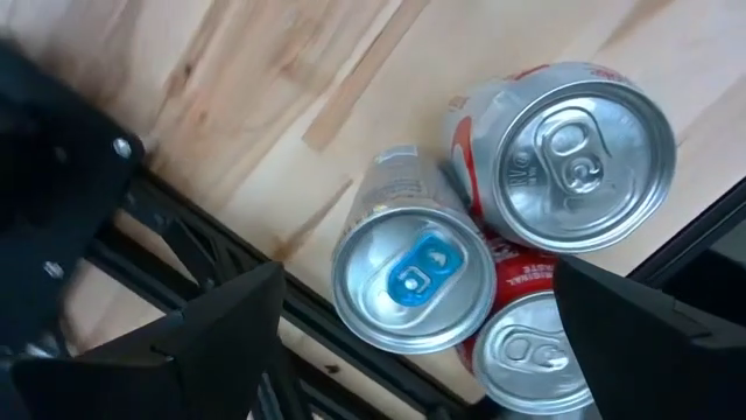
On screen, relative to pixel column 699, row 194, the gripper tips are lower.
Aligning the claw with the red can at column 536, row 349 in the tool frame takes 4.9 centimeters right and 3.8 centimeters down.
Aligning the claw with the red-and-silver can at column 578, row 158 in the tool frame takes 5.3 centimeters right and 3.1 centimeters up.
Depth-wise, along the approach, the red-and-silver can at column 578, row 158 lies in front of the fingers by 2.0 centimeters.
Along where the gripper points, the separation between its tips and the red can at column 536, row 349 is 1.5 centimeters.
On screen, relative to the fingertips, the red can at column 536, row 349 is lower.
